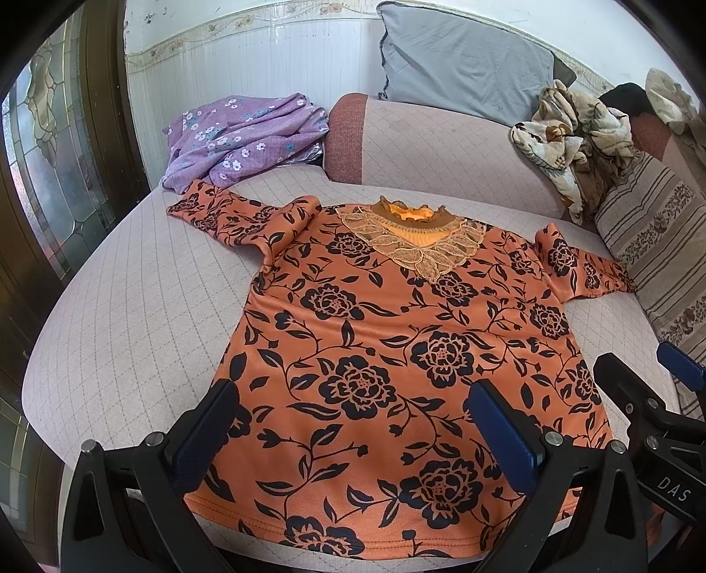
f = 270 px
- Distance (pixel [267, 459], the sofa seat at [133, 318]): 29.4 cm.
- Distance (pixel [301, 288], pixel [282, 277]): 3.4 cm.
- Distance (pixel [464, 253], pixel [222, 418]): 44.1 cm.
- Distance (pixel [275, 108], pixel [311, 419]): 84.2 cm.
